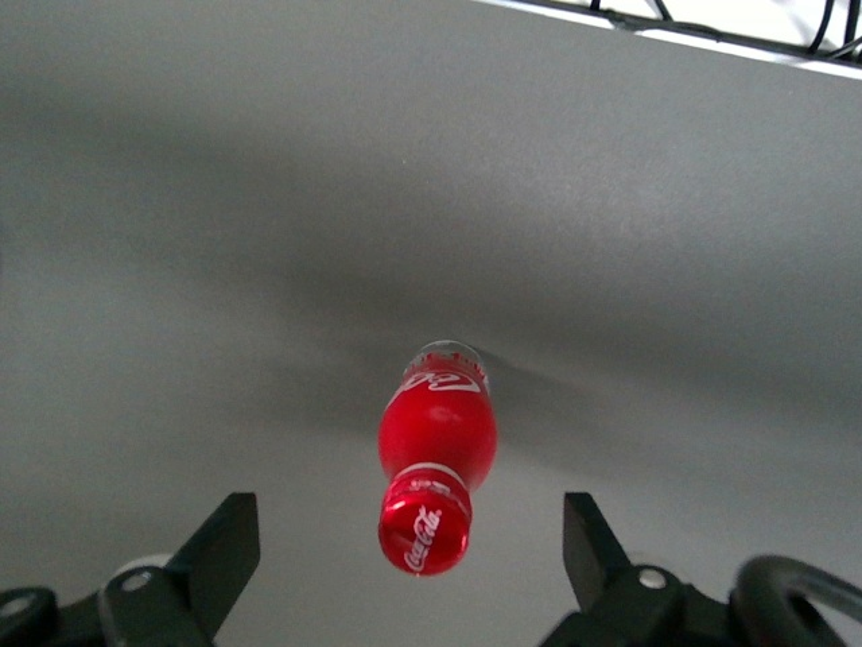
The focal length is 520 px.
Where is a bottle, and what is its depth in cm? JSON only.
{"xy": [438, 430], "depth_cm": 19.8}
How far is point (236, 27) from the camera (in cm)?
30.6
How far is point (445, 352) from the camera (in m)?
0.306
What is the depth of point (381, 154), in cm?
31.3
